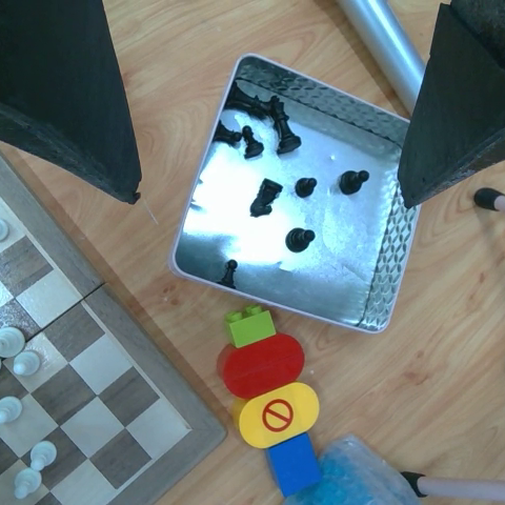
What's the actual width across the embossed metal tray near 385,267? approximately 18.1 centimeters
